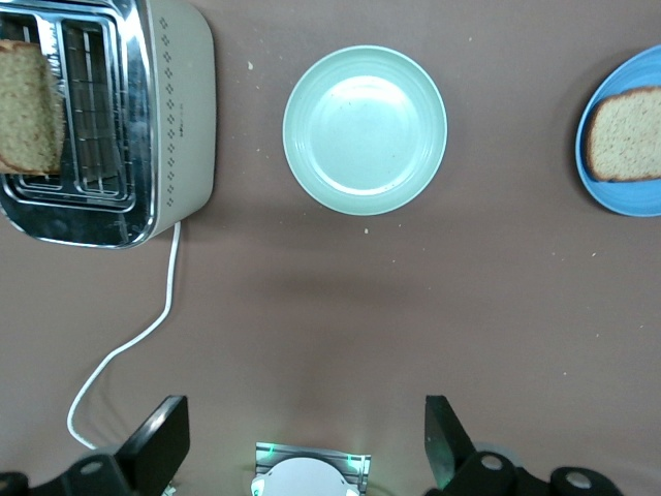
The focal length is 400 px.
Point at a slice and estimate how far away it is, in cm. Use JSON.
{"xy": [31, 102], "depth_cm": 33.5}
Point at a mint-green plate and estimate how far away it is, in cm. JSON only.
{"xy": [366, 123], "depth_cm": 49.6}
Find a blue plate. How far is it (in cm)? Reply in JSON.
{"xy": [636, 198], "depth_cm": 50.5}
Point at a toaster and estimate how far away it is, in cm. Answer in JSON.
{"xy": [131, 62], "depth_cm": 32.3}
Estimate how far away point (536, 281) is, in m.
0.562
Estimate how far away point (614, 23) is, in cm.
45.4
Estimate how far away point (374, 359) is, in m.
0.615
